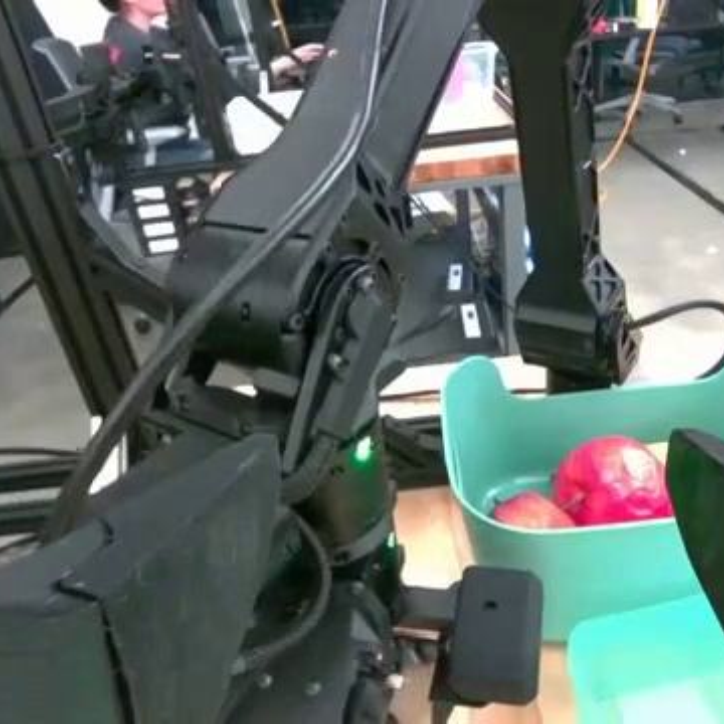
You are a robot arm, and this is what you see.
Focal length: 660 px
Would moving the gripper 0.6 m in its pointing direction leave it still before the apple at [525, 511]? Yes or no?

no

The gripper tips — how far from the translucent green bin at [612, 570]? Answer in a sentence.

The fingertips are 0.273 m from the translucent green bin at [612, 570].

what's the in-plane offset to the apple at [525, 511] from the tool tip's line
Answer in a sentence.

Move 0.055 m right and 0.187 m down to align with the apple at [525, 511].

